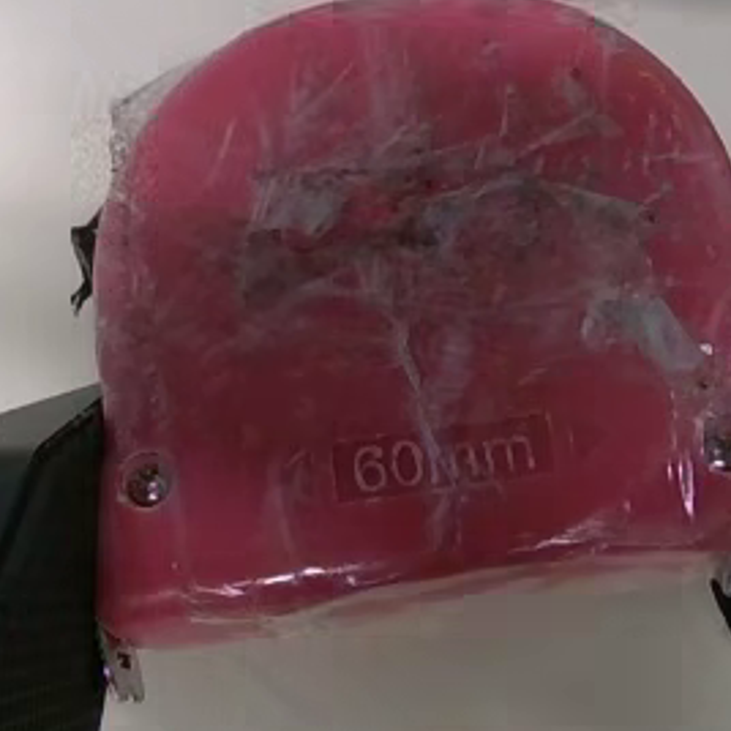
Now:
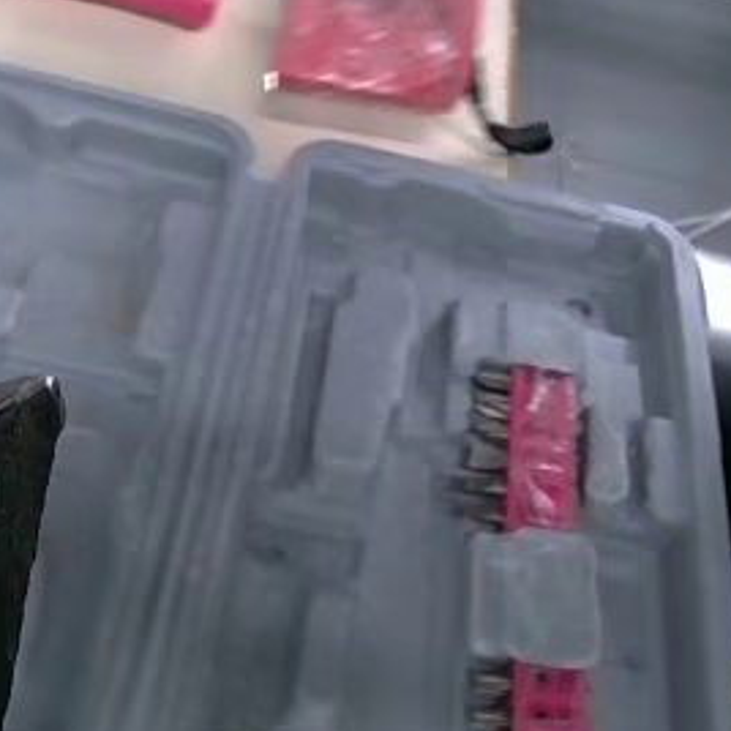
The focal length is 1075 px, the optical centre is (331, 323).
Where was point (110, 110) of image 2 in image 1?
out of view
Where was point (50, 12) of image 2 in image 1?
out of view
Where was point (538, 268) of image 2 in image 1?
out of view
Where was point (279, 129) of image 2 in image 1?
out of view
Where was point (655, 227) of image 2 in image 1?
out of view
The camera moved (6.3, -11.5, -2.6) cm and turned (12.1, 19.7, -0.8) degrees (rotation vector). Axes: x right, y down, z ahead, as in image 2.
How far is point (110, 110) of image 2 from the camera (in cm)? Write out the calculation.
In image 1: out of view, so can't triangulate
Depth by eye ≈ 29.9 cm
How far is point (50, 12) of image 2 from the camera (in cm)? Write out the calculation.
In image 1: out of view, so can't triangulate
Depth by eye ≈ 34.8 cm
